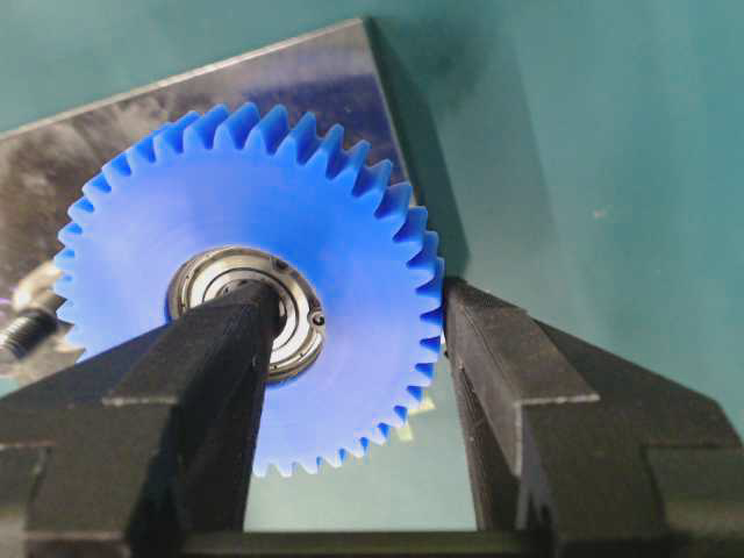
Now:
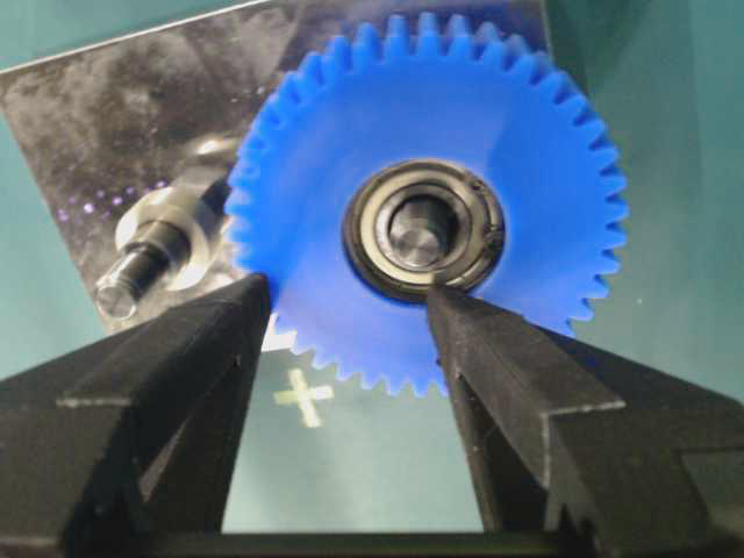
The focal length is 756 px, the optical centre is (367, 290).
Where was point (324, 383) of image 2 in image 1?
hidden
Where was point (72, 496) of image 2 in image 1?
on the gripper
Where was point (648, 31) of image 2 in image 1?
[486, 105]
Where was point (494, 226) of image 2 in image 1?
moved
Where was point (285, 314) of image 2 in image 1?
hidden
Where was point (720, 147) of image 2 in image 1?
[564, 202]
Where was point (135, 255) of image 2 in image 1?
[25, 320]
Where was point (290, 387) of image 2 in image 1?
hidden
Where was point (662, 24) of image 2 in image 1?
[497, 98]
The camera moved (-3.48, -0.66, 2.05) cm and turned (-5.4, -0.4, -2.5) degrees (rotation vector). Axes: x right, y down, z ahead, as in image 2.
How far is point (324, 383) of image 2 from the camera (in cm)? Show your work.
In image 1: hidden, so can't triangulate
Depth ≈ 27.6 cm
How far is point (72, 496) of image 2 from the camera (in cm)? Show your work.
In image 1: it moves with the camera, so can't triangulate
Depth ≈ 7.9 cm
